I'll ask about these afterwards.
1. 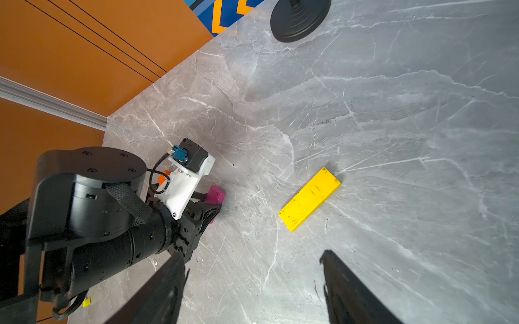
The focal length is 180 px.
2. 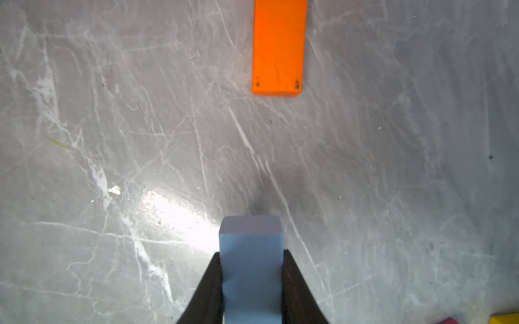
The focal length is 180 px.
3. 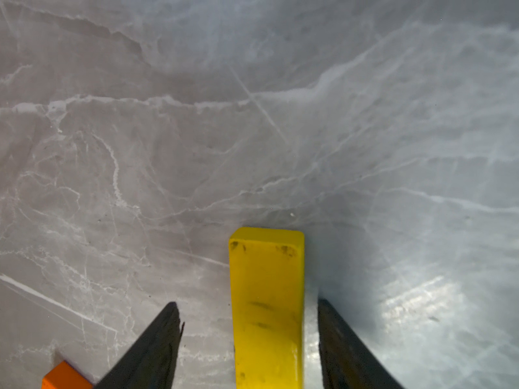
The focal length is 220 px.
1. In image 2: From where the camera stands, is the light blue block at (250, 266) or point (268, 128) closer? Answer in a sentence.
In the comparison between the light blue block at (250, 266) and point (268, 128), the closer to the camera is the light blue block at (250, 266).
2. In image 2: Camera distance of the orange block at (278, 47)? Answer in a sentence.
The camera is separated from the orange block at (278, 47) by 10.2 cm.
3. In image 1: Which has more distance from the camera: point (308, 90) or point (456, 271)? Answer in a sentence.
Depth comparison of point (456, 271) and point (308, 90): the farther is point (308, 90).
